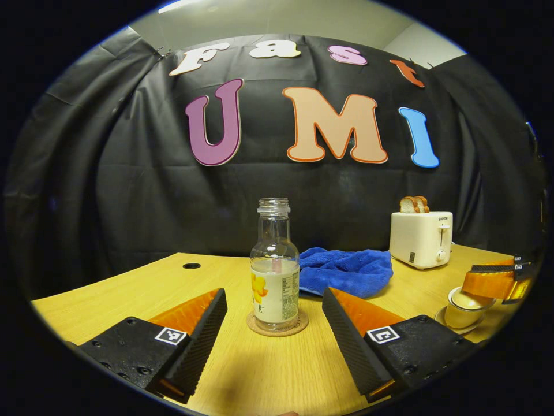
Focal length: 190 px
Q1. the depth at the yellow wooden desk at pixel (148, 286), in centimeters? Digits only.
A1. 30

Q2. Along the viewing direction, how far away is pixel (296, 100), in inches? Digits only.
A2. 21

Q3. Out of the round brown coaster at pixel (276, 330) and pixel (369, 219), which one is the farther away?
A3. pixel (369, 219)

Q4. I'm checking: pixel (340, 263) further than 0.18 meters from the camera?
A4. Yes

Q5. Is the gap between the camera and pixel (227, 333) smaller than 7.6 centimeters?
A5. No

